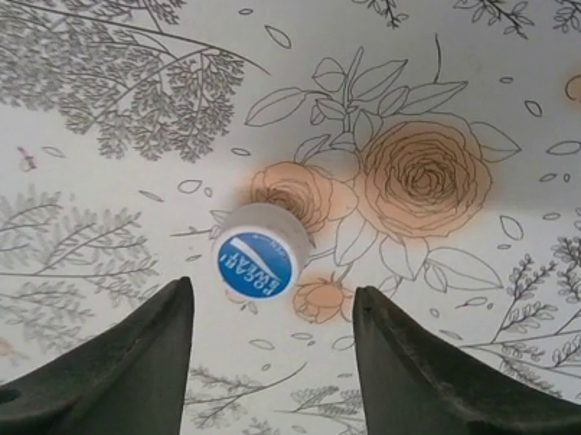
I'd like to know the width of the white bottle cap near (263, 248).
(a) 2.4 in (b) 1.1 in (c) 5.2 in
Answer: b
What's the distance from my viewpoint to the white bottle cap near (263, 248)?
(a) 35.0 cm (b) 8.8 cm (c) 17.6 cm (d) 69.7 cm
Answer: c
